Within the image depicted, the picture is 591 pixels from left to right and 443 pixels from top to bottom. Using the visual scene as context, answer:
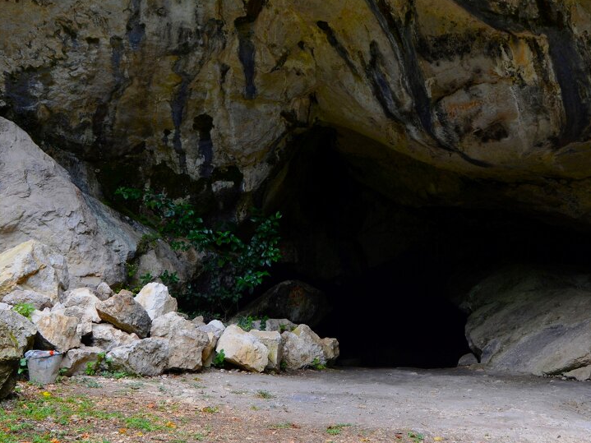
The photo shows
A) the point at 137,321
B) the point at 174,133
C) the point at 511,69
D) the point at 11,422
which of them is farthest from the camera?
the point at 174,133

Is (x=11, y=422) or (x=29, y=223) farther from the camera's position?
(x=29, y=223)

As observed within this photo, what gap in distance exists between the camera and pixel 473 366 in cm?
909

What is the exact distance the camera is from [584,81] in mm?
7438

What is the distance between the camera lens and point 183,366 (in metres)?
6.51

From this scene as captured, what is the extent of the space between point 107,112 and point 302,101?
2.59 metres

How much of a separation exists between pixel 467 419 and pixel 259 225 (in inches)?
186

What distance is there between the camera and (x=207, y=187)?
9.53 meters

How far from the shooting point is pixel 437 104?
8322 mm

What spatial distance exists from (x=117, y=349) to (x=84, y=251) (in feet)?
5.87

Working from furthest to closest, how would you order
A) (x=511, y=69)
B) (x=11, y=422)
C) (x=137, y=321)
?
(x=511, y=69) → (x=137, y=321) → (x=11, y=422)

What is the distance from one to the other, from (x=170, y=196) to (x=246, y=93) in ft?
5.51

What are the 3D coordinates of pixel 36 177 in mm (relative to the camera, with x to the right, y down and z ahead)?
(-2839, -477, 7659)

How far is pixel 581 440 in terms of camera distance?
15.5 feet

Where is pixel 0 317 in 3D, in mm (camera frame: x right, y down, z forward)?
(-2069, 674, 4857)

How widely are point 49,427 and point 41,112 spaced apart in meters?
4.93

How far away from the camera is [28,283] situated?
6416 millimetres

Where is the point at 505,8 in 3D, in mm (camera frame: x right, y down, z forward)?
(2050, -2077, 7080)

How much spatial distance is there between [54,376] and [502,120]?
18.3ft

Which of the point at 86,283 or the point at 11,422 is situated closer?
the point at 11,422

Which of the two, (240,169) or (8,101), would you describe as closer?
(8,101)

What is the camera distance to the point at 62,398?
16.5ft

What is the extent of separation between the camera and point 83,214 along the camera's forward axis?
25.4 ft
